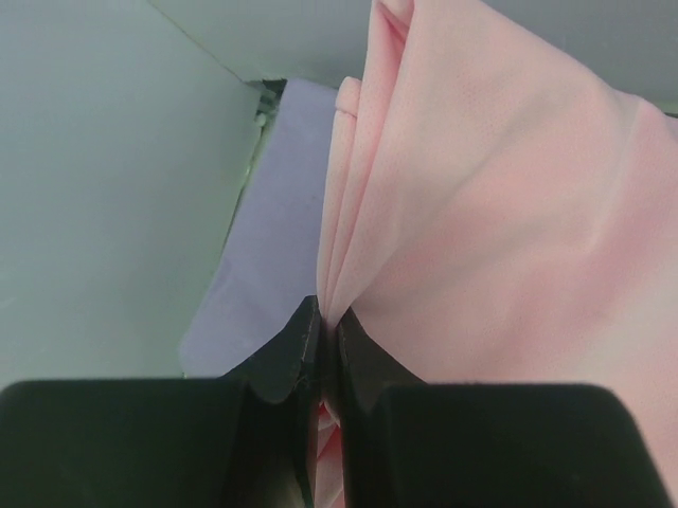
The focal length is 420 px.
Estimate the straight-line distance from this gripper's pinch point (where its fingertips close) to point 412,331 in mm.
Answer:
36

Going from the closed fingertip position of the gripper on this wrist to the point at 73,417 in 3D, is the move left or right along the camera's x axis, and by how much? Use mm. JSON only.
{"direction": "left", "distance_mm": 18}

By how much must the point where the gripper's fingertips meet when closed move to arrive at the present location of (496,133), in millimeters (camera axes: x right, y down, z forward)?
(61, -63, 0)

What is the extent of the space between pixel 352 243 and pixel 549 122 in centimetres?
9.4

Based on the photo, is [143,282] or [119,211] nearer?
[119,211]

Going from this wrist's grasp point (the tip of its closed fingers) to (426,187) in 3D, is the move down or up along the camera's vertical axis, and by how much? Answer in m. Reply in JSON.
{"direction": "up", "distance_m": 0.042}

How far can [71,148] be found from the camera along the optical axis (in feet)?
0.777

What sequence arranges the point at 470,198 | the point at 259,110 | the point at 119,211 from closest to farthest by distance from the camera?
the point at 470,198 → the point at 119,211 → the point at 259,110

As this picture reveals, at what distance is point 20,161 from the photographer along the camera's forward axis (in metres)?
0.216

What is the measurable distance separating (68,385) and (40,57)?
0.249m

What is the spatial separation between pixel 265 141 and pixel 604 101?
0.261 m

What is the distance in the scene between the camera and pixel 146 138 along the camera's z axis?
0.277 m

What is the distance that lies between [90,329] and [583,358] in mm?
284

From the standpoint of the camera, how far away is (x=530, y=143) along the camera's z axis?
0.509 feet

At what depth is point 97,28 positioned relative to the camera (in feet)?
0.762

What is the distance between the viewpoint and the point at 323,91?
0.273m

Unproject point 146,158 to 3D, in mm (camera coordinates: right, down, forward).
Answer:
(-125, -68, 280)

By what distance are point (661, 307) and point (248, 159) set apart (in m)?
0.306

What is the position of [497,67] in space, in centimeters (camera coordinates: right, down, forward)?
(5.8, -6.6, 14.3)

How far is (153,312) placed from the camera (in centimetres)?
31.7

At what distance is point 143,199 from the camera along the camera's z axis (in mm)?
287

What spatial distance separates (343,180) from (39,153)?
0.190m

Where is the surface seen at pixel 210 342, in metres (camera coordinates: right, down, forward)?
(-0.079, 0.055, 0.270)

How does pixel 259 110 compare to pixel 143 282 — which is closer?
pixel 143 282

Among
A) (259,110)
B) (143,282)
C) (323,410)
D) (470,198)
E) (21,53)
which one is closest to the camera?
(323,410)

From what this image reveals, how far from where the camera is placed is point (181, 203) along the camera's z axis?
0.315m

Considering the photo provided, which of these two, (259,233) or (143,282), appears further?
(143,282)
